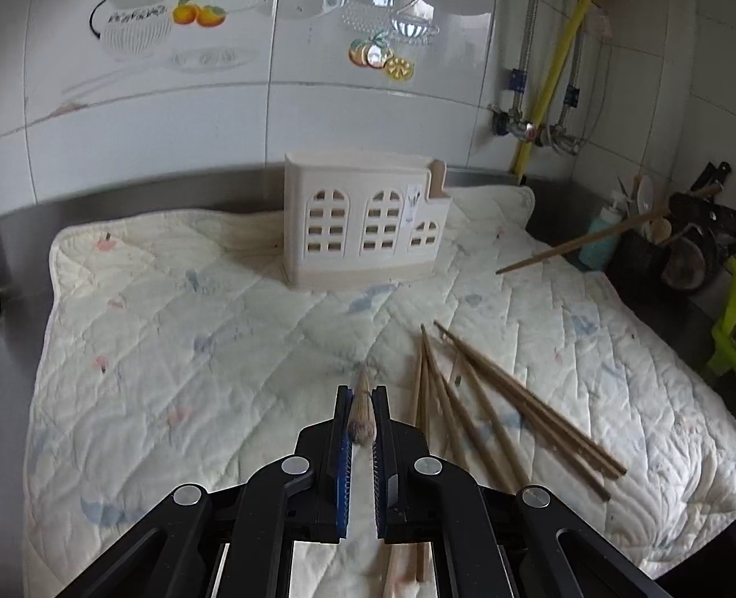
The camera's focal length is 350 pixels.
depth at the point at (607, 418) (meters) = 0.27
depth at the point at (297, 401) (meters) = 0.26
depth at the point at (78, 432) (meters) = 0.19
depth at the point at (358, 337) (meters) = 0.34
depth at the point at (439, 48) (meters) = 0.41
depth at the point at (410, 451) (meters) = 0.09
